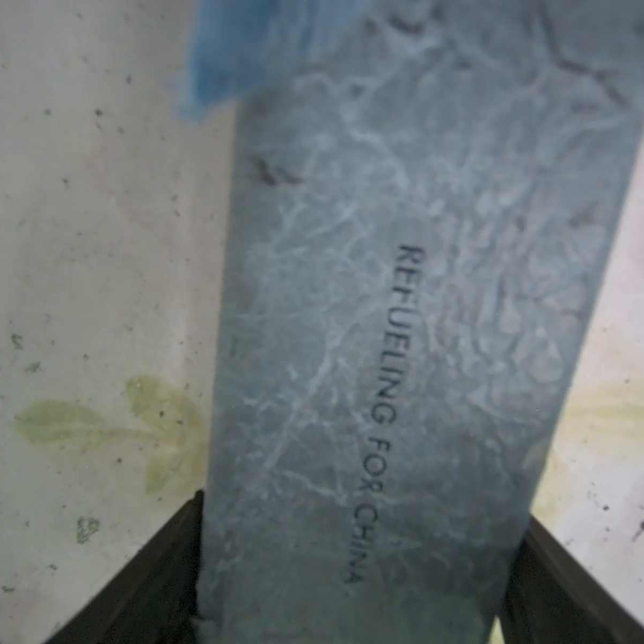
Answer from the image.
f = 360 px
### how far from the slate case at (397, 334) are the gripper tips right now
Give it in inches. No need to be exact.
2 in.

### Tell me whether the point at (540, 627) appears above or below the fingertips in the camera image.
Below.

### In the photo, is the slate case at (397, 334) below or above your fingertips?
Above.

